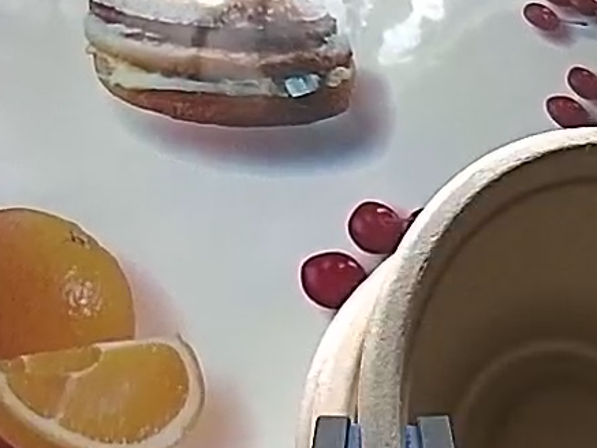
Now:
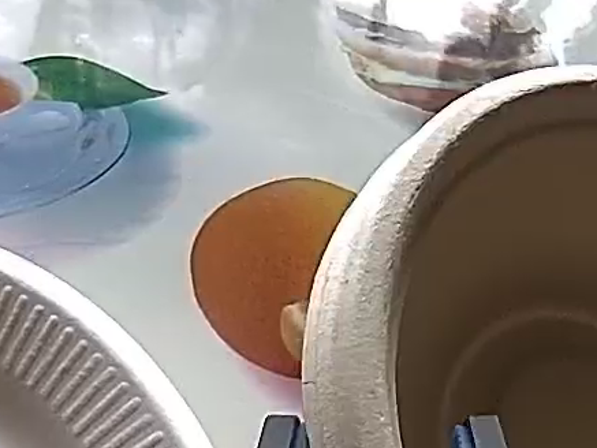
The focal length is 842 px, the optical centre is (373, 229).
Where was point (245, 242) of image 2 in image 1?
out of view
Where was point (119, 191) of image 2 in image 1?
out of view
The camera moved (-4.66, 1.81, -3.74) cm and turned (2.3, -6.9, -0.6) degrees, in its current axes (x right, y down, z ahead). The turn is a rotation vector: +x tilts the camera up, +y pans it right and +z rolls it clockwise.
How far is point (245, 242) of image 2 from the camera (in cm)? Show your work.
Match in image 1: out of view, so can't triangulate
Depth ≈ 23.7 cm
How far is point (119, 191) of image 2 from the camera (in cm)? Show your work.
Match in image 1: out of view, so can't triangulate
Depth ≈ 23.3 cm
